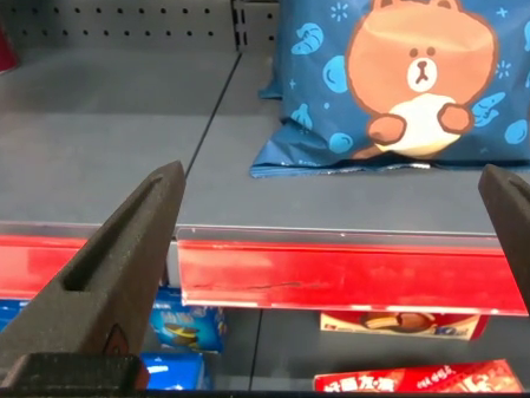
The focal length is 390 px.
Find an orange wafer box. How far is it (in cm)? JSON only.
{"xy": [486, 377], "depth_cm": 47.7}
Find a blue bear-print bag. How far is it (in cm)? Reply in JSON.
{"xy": [405, 63], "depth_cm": 26.3}
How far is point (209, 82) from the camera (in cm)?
40.2
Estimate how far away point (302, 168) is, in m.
0.280
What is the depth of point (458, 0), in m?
0.236
